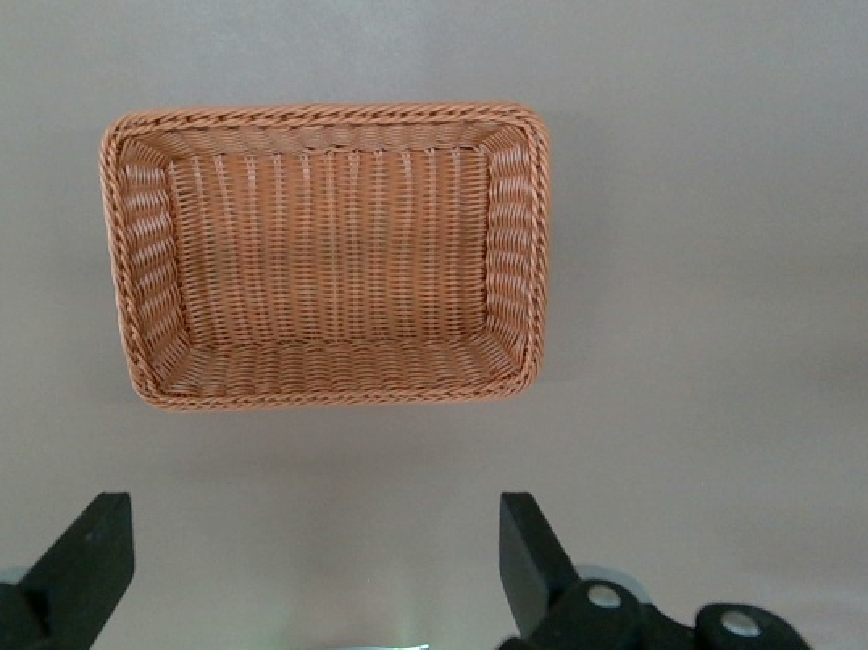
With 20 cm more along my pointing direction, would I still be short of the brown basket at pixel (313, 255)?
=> Yes
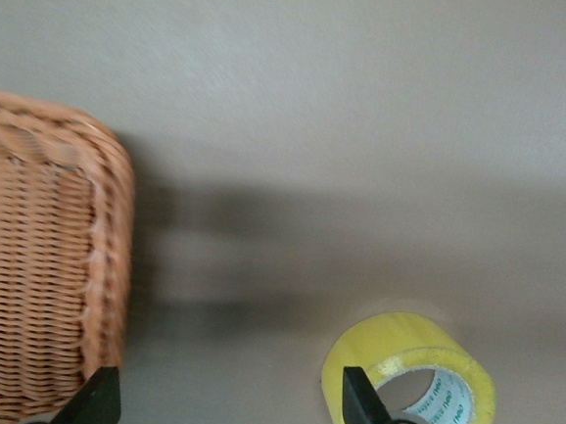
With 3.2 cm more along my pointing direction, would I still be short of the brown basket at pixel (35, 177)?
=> Yes
